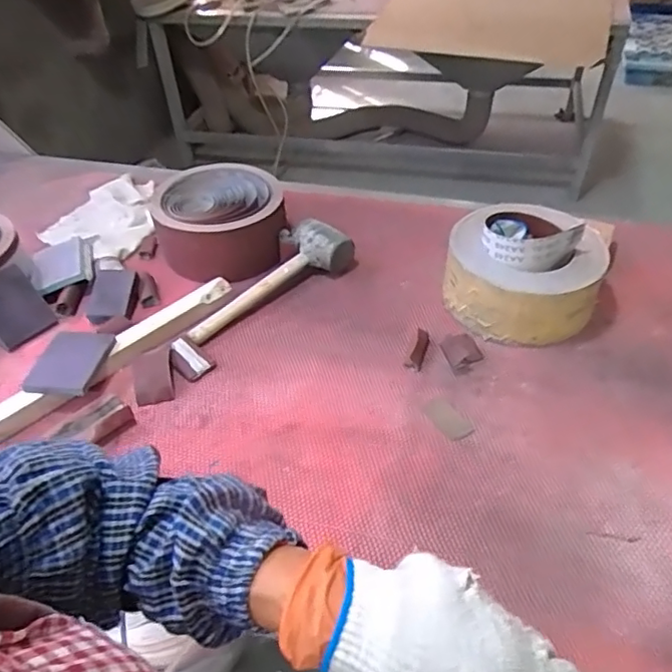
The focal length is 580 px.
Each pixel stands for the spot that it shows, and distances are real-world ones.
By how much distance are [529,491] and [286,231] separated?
63.3 centimetres

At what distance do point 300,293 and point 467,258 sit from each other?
0.321 metres

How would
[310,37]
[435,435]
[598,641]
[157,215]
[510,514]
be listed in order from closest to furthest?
[598,641] → [510,514] → [435,435] → [157,215] → [310,37]

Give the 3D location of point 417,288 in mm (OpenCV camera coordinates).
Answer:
(152, -88, 1076)

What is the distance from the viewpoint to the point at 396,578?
324 mm

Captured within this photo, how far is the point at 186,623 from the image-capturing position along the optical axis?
337mm

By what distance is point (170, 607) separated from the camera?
33.6 cm

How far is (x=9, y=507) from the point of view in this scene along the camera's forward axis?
12.50 inches

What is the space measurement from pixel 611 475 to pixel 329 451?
378mm

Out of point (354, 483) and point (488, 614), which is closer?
point (488, 614)

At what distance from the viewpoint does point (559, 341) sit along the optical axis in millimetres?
954

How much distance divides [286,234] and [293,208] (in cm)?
17.2

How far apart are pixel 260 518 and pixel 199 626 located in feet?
0.224

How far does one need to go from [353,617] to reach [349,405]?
1.933ft

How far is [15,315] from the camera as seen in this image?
985 millimetres

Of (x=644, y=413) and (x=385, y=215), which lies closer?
(x=644, y=413)

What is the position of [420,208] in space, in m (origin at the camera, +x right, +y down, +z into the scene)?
(0.182, -0.274, 1.242)

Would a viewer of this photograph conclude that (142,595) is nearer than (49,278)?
Yes

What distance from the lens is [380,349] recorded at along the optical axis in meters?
0.952

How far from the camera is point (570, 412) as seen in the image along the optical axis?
0.847m

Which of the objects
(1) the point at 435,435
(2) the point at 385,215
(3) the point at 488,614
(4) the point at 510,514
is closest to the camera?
(3) the point at 488,614

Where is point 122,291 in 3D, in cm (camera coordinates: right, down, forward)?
(-39.0, -8.2, 106.1)

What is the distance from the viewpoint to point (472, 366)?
91.5 cm
